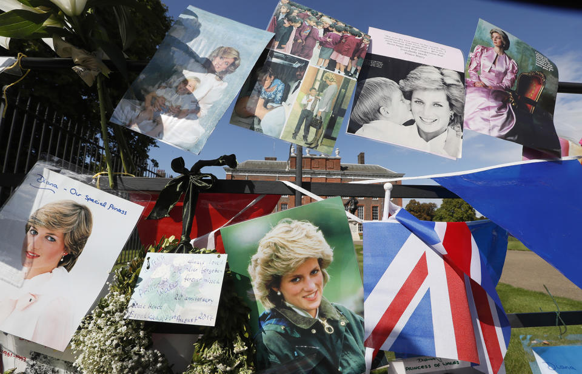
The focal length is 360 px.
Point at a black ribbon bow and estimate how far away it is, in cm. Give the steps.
Position in the image: (189, 192)
Endpoints: (176, 252), (222, 155)
Size in the image = √((222 − 176)² + (252 − 155)²) = 107 px
Physical size ≈ 20.0 cm
Depth = focal length × physical size / size in the image = 360 × 20.0 / 107 = 67.3 cm
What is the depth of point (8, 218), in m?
0.658
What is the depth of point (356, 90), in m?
0.717
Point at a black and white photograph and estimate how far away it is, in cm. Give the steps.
Position in the image: (411, 95)
Endpoints: (368, 30), (452, 158)
Size in the image = √((452 − 368)² + (158 − 30)²) = 153 px
Physical size ≈ 30.9 cm
Depth = focal length × physical size / size in the image = 360 × 30.9 / 153 = 72.7 cm
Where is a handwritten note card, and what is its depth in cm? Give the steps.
Position in the image: (179, 288)
Endpoints: (129, 302), (222, 276)
Size in the image = √((222 − 129)² + (302 − 276)²) = 97 px
Physical size ≈ 15.5 cm
Depth = focal length × physical size / size in the image = 360 × 15.5 / 97 = 57.5 cm
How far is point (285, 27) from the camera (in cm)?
71.6
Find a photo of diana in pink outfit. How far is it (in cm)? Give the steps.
Position in the image: (490, 87)
Endpoints: (487, 133), (495, 28)
Size in the image = √((495 − 487)² + (133 − 28)²) = 105 px
Physical size ≈ 21.7 cm
Depth = focal length × physical size / size in the image = 360 × 21.7 / 105 = 74.4 cm
